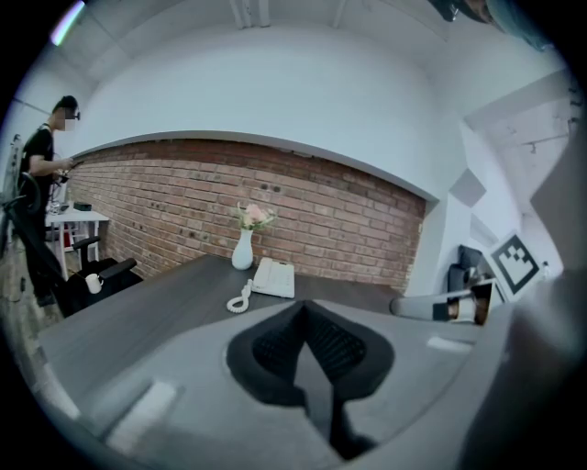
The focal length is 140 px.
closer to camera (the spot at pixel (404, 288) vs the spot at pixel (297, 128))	The spot at pixel (297, 128).
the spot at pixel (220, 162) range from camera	67.8 cm.
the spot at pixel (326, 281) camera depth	72.5 cm.
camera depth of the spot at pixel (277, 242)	73.8 cm.
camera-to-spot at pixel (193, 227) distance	69.4 cm.
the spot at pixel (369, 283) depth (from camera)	79.5 cm.
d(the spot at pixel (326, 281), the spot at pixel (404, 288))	64.2 cm.
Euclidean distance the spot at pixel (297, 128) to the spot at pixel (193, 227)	77.4 cm.
